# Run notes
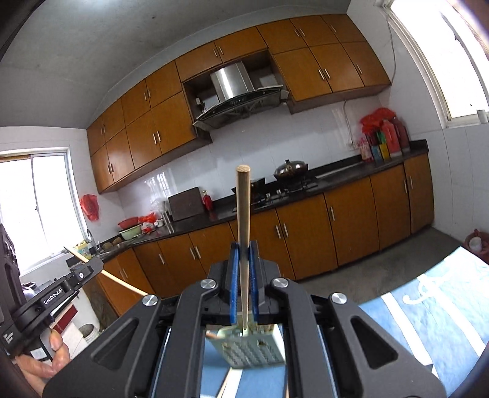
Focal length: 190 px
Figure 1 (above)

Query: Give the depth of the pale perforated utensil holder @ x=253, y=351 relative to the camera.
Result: It's about 0.27m away.
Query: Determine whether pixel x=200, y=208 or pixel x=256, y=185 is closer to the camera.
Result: Pixel x=256, y=185, by the look of it.
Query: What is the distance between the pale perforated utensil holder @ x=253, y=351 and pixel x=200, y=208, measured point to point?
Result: Straight line: 1.81m.
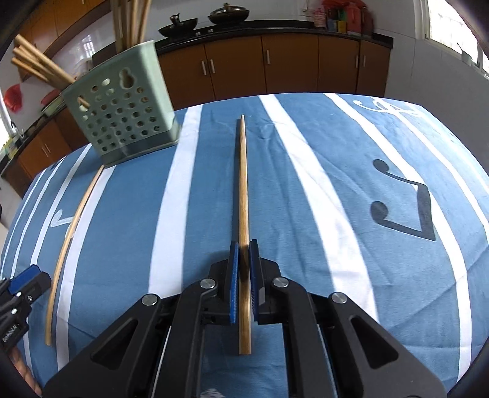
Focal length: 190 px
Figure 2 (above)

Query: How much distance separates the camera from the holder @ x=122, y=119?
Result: Approximately 0.19m.
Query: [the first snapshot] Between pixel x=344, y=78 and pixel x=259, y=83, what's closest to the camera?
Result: Pixel x=344, y=78.
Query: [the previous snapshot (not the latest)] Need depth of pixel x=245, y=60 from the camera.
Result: The depth is 1.47m.
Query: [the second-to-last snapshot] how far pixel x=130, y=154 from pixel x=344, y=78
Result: I'd say 2.28m.
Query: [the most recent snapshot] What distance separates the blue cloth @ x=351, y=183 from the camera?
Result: Around 0.16m.
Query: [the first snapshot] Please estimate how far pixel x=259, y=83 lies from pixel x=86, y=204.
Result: It's about 2.42m.
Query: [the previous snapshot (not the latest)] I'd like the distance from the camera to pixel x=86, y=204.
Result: Estimated at 1.67m.
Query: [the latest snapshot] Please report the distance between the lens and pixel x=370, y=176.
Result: It's 0.16m away.
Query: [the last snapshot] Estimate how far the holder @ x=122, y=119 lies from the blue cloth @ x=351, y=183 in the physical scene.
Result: 0.27m
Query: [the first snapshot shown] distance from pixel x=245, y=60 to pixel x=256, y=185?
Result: Around 1.23m, point to point.
